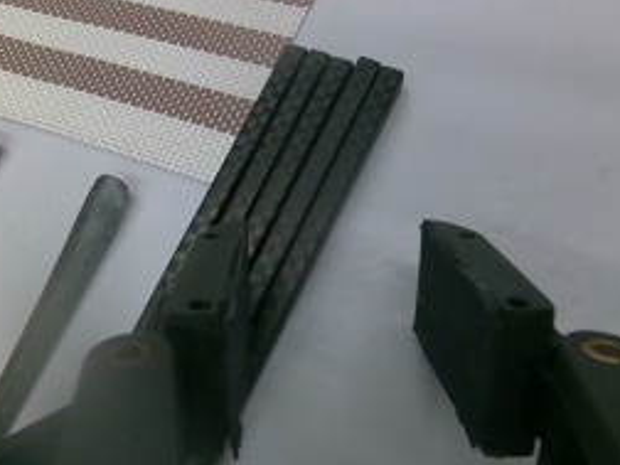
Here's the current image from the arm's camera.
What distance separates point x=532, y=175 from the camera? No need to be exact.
I'd say 13 centimeters.
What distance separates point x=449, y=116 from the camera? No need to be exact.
I'd say 13 centimeters.
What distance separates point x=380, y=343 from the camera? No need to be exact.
I'd say 11 centimeters.
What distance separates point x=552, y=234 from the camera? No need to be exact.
I'd say 12 centimeters.
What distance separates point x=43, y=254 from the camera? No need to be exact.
I'd say 13 centimeters.
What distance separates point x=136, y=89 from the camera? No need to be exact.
I'd say 14 centimeters.
